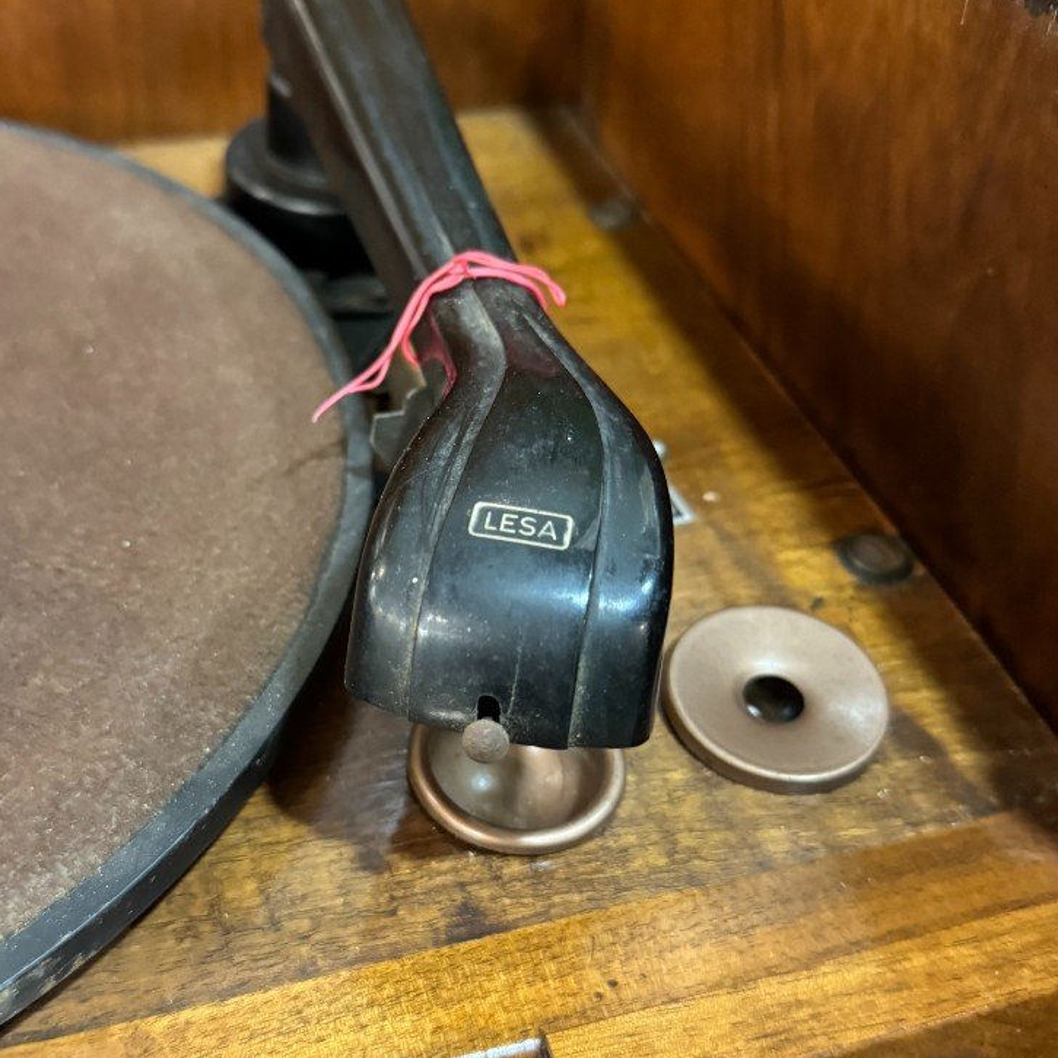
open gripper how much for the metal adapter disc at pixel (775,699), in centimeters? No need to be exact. ~6 cm
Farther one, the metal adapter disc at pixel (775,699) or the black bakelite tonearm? The metal adapter disc
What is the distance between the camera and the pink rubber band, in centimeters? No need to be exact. ~48 cm
